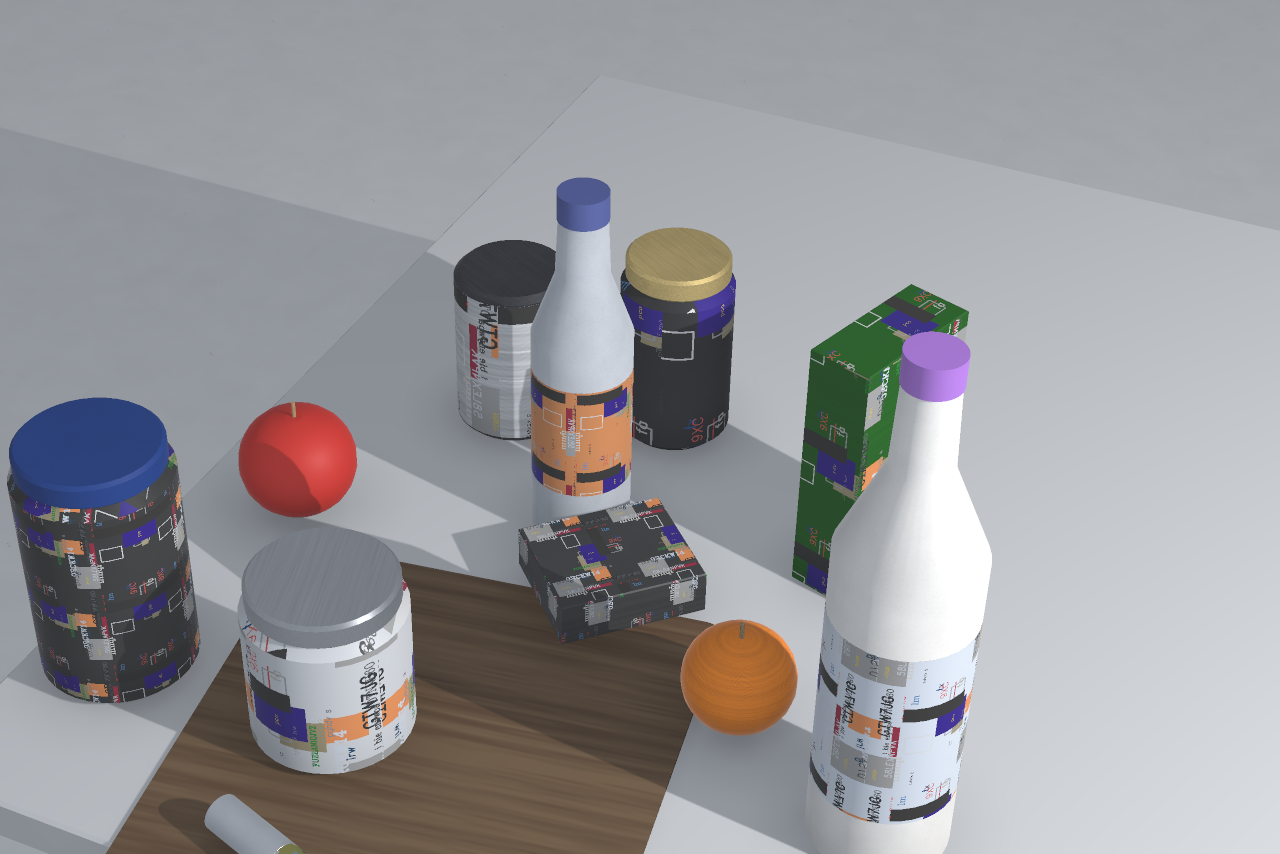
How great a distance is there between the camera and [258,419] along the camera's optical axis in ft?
4.32

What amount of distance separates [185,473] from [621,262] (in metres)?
0.99

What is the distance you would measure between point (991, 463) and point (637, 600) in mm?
280

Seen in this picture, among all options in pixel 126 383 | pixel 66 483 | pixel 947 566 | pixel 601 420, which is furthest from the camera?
pixel 126 383

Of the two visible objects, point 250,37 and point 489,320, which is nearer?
point 489,320

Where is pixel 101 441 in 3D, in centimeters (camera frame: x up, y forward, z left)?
(-0.8, 114.3, 28.1)

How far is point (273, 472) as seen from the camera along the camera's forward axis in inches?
51.00

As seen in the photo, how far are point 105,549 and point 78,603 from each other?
0.04 m

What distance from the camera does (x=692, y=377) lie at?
53.52 inches

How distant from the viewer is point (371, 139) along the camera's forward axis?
9.922 ft

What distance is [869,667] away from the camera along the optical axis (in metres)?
1.03

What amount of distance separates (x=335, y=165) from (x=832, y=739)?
6.623 feet

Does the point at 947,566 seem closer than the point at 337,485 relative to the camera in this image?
Yes

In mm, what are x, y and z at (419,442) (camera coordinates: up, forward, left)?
(-10, 1400, 141)

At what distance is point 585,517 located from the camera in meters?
1.30

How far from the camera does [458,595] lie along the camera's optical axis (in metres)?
1.28

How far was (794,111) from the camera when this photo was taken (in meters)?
3.12
